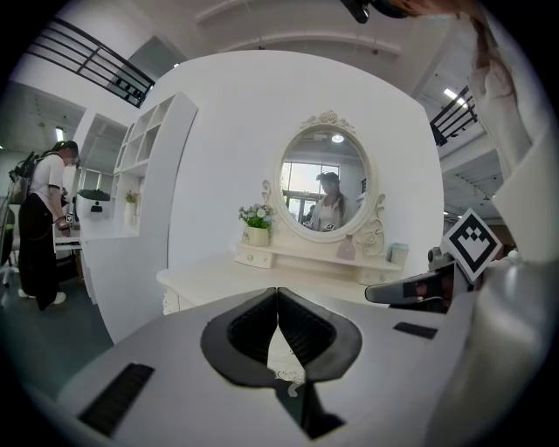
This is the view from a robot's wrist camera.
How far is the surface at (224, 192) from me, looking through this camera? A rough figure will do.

Estimated at 74cm.

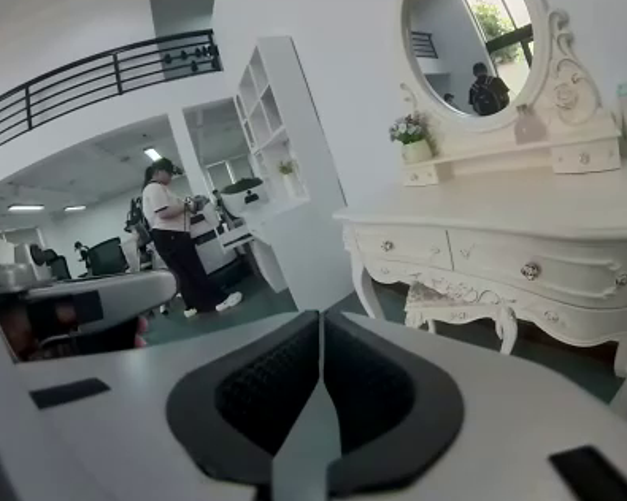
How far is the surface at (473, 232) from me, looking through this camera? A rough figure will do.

Estimated at 44cm.

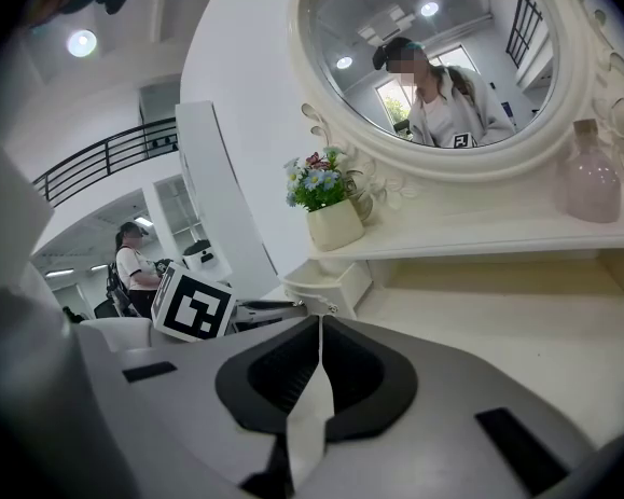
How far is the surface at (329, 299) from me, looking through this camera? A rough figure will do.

Estimated at 22cm.

